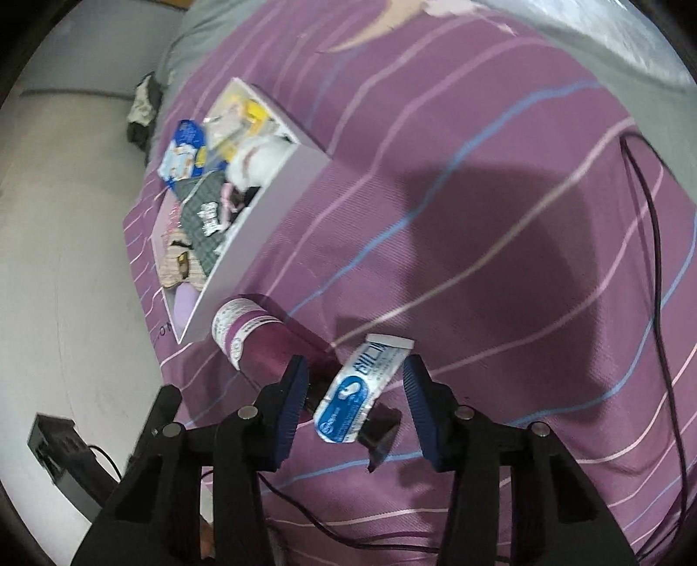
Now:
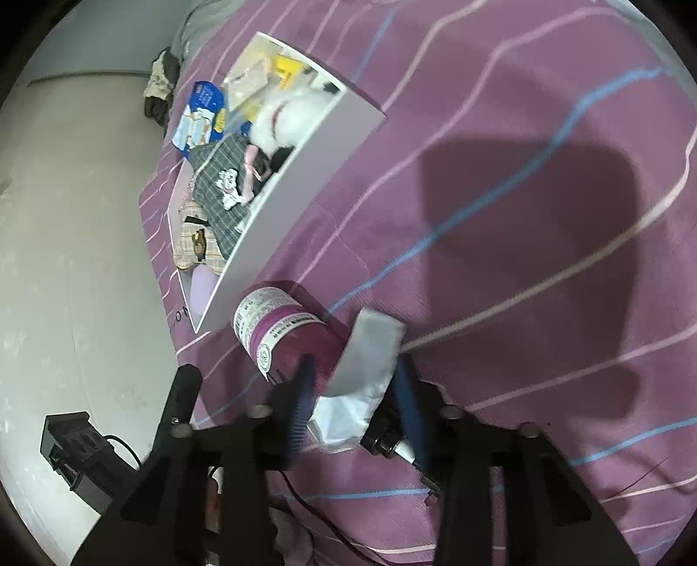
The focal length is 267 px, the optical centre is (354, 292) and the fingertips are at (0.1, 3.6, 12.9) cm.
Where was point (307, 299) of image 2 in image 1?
[274, 307]
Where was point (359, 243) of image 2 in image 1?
[311, 261]
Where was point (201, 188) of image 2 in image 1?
[187, 217]
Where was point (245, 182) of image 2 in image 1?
[223, 213]
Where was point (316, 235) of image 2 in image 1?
[279, 256]
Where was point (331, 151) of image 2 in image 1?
[289, 189]
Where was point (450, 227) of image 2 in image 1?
[376, 245]
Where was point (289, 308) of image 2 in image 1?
[258, 313]
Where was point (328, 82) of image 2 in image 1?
[285, 134]
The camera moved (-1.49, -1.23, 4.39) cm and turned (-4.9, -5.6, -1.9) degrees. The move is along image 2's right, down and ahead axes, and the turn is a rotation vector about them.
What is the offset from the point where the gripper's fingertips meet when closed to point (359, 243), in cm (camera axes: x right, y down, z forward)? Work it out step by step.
Match in image 1: (311, 261)
Lens distortion: small
With the camera's turn undone = (311, 261) rotated by (4.9, 5.6, 1.9) degrees = (338, 237)
Disparity in x = 338 - 359 = -21 px
Pixels from centre = 338 - 354 = -16 px
Depth = (focal length × move right - pixels from centre × move ahead) / disparity = (267 × (-1.49) - (-16) × 4.39) / (-21) = (-397.83 - (-70.24)) / (-21) = -327.59 / (-21) = 15.6 cm
Right of the camera = (x - centre x) × depth / focal length = (359 - 354) × 15.6 / 267 = 0.3 cm
Down from the camera = (y - centre y) × depth / focal length = (243 - 292) × 15.6 / 267 = -2.9 cm
Offset = (right, down, depth) - fingertips = (0.3, -2.9, 15.6) - (0.1, 3.6, 12.9) = (0.2, -6.5, 2.7) cm
Between the fingers? no
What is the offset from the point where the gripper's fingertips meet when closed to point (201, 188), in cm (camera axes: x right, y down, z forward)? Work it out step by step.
Match in image 1: (187, 217)
Lens distortion: too large to triangulate
Depth ≈ 17.8 cm
Right of the camera ≈ -12.3 cm
Down from the camera ≈ -8.3 cm
Offset = (right, down, depth) - fingertips = (-12.3, -8.3, 17.8) - (0.1, 3.6, 12.9) = (-12.4, -11.9, 4.9) cm
Between the fingers? no
